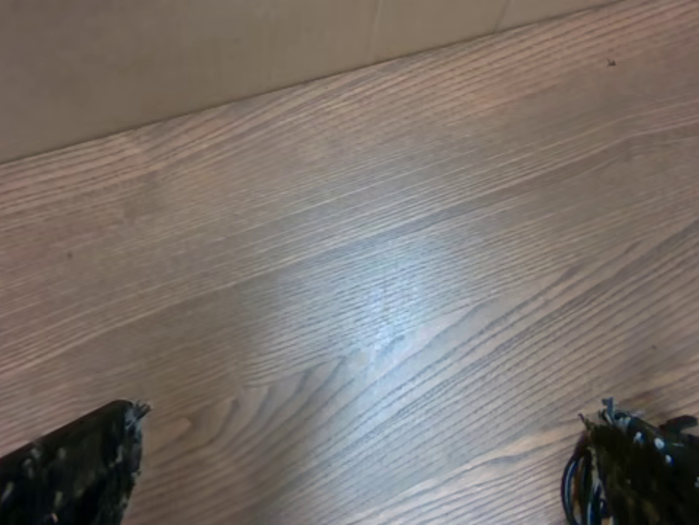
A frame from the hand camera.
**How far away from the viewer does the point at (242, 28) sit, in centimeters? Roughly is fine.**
37 centimeters.

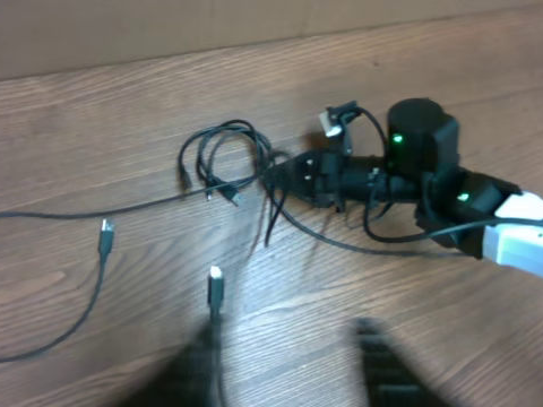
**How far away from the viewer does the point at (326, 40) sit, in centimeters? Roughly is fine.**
60 centimeters.

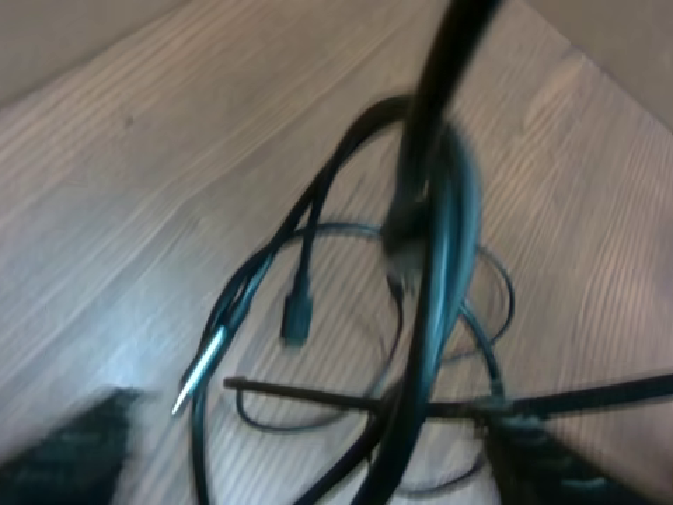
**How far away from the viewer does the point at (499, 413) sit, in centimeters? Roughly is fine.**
9 centimeters.

